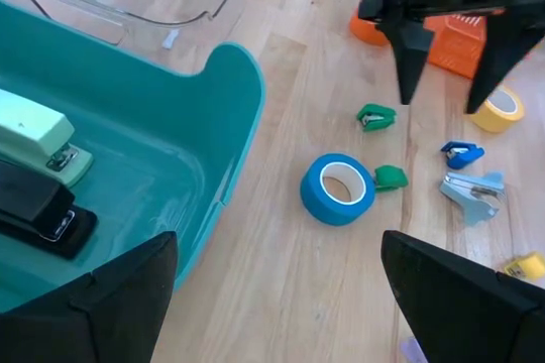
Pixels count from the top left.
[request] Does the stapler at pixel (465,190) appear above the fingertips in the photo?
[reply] Yes.
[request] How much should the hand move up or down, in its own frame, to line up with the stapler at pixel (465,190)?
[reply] The gripper should go 0.058 metres down.
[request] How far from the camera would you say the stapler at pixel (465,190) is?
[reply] Its depth is about 0.318 metres.
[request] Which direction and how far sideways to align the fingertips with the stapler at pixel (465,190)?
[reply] Maybe 0.203 metres right.
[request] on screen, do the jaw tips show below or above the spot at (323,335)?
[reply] The jaw tips appear above the spot at (323,335) in the photo.
